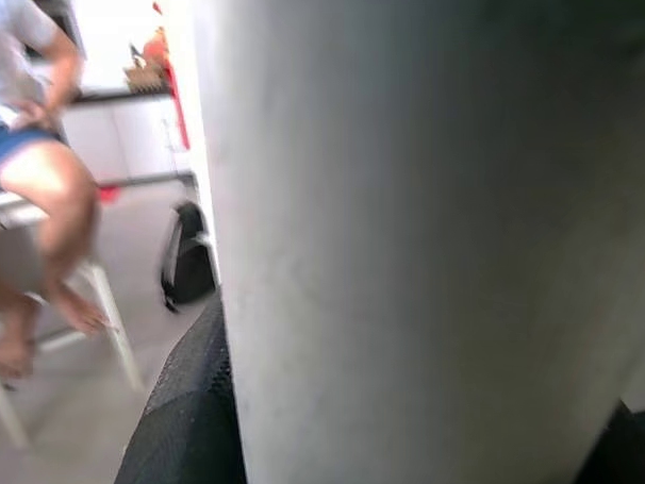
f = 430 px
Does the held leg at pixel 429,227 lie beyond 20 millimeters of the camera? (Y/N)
Y

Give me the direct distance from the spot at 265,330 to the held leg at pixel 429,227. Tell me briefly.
27 millimeters or so.

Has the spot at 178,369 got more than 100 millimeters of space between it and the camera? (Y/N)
N

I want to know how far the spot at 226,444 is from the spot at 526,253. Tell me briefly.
Around 49 millimeters.

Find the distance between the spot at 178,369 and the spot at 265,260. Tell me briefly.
It comes to 26 millimeters.

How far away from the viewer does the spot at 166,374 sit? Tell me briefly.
The depth is 69 millimeters.

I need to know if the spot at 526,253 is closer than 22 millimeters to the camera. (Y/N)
N

